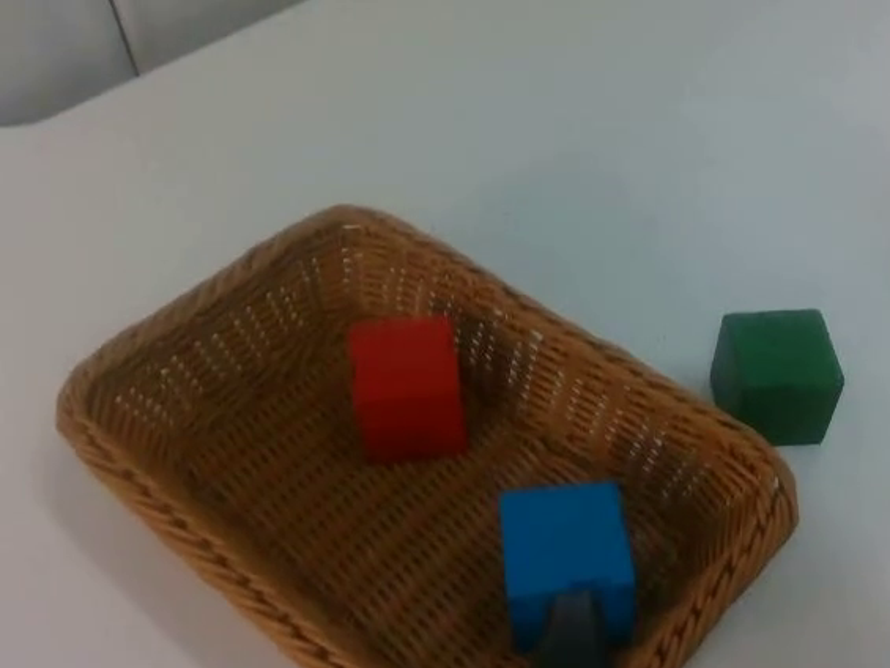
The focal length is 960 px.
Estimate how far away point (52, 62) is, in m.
0.686
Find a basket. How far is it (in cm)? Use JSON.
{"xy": [211, 416], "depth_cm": 49.1}
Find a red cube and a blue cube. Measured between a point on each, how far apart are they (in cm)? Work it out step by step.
Red cube: pixel (407, 389), depth ≈ 44.1 cm
Blue cube: pixel (564, 539), depth ≈ 38.7 cm
Difference in the image plane ≈ 9.2 cm
Depth difference = 44.1 − 38.7 = 5.4 cm
Straight-line distance = √(difference in the image plane² + depth difference²) = √(9.2² + 5.4²) = 10.7 cm
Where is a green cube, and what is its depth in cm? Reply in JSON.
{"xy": [775, 369], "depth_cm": 46.0}
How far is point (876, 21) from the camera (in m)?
0.751
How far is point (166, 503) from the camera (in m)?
0.401
